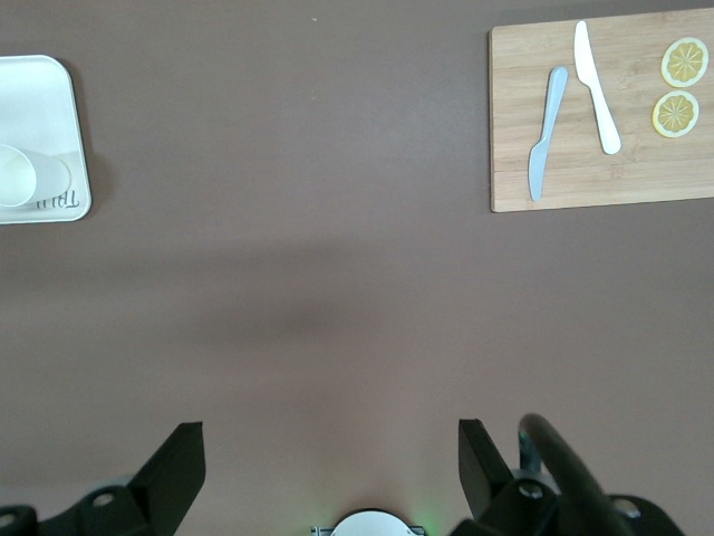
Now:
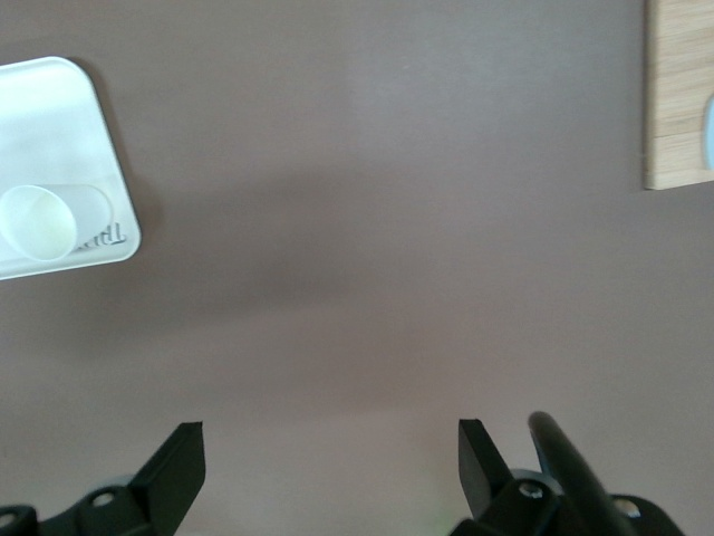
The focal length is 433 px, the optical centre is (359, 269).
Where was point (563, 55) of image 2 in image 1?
[428, 103]
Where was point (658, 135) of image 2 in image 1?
[497, 170]
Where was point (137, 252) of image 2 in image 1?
[86, 216]
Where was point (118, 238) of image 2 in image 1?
[72, 203]
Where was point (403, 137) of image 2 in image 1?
[306, 150]
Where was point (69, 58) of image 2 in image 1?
[56, 58]
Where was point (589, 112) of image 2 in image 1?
[447, 147]
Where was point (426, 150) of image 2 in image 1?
[323, 161]
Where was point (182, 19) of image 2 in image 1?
[148, 42]
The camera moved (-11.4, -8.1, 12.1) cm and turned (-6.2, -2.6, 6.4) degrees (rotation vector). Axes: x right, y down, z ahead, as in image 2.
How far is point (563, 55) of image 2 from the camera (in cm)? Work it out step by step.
Same point in image 1: (428, 103)
Lens distortion: small
With the camera's turn undone = (428, 103) rotated by (6.2, 2.6, -6.4) degrees = (429, 37)
Shift in x = 429 - 563 = -134 px
Pixels from centre = 429 - 359 = 70 px
Depth = (focal length * move right - pixels from centre * move ahead) / shift = (433 * (-11.4) - 70 * 12.1) / (-134) = (-4936.2 - 847) / (-134) = -5783.2 / (-134) = 43.2 cm
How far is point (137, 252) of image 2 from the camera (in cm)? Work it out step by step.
Same point in image 1: (86, 216)
Lens distortion: small
With the camera's turn undone = (86, 216) rotated by (6.2, 2.6, -6.4) degrees = (102, 199)
Shift in y = 199 - 252 = -53 px
Pixels from centre = 199 - 269 = -70 px
Depth = (focal length * move down - pixels from centre * move ahead) / shift = (433 * (-8.1) - (-70) * 12.1) / (-53) = (-3507.3 - (-847)) / (-53) = -2660.3 / (-53) = 50.2 cm
